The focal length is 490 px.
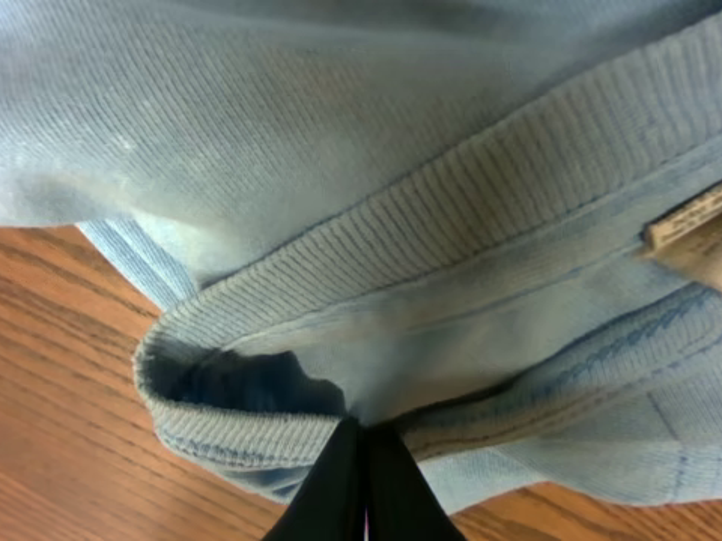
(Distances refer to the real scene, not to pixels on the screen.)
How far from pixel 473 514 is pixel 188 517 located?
0.309ft

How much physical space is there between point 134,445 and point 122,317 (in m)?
0.05

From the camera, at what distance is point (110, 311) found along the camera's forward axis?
0.450ft

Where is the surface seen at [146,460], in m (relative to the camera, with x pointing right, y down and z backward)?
(-0.069, 0.061, -0.157)

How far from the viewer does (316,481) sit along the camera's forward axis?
0.07m

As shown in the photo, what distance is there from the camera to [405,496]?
0.207ft

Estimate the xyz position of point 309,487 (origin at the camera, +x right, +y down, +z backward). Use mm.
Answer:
(-7, 29, -66)

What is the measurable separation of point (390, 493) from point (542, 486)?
9.2 cm

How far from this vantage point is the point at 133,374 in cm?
14.5

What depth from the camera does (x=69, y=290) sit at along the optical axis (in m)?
0.14

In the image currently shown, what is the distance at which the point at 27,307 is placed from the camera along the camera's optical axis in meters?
0.14

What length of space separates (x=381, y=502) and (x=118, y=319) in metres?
0.10

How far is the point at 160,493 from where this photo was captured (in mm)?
162

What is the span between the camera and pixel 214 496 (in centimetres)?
15.9

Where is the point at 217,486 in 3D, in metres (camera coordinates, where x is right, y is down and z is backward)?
(-0.046, 0.069, -0.157)

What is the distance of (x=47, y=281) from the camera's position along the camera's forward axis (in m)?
0.14
